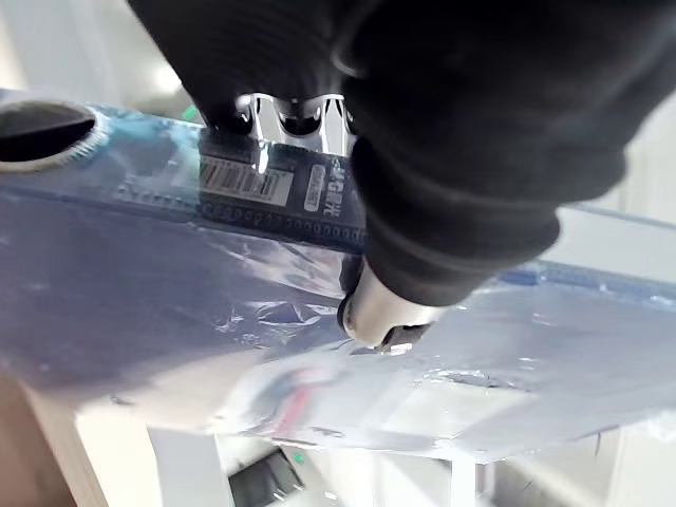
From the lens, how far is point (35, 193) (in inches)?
2.97

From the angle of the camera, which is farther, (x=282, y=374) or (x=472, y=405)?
(x=472, y=405)

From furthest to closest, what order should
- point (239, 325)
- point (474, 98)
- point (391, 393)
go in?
point (391, 393), point (239, 325), point (474, 98)

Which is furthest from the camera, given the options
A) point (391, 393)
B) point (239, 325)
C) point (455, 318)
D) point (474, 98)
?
point (391, 393)

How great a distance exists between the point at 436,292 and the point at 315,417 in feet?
0.454

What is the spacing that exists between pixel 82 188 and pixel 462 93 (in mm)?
89

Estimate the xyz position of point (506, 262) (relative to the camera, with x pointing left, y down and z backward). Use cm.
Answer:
(-3.0, 0.0, -6.1)

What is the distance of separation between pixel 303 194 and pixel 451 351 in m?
0.105

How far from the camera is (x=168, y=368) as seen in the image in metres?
0.138

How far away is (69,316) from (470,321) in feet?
0.484

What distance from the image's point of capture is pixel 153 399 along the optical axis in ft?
0.530

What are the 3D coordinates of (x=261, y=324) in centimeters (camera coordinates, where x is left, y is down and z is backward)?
(3.0, 2.2, -11.3)

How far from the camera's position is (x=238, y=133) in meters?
0.096

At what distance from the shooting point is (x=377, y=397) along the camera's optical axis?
169 millimetres

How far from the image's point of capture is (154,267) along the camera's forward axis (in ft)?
0.302

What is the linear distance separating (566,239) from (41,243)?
0.515 ft

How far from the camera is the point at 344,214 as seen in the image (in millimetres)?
88

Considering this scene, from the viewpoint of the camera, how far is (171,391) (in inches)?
6.11

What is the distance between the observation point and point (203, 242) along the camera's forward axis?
84mm

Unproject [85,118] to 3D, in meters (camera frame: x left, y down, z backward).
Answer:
(0.075, -0.041, -0.092)

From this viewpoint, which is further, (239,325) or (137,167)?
(239,325)
